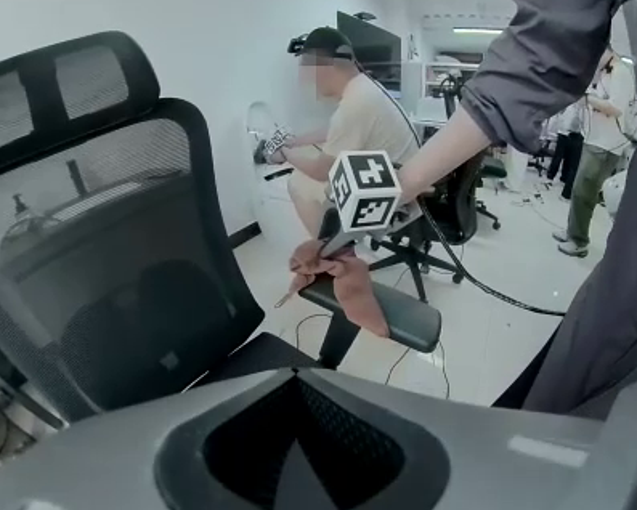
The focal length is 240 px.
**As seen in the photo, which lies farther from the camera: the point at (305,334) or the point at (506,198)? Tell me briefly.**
It would be the point at (506,198).

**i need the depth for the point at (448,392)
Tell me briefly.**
Depth: 82.3 cm.

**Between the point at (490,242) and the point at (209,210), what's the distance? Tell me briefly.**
roughly 197.8 cm

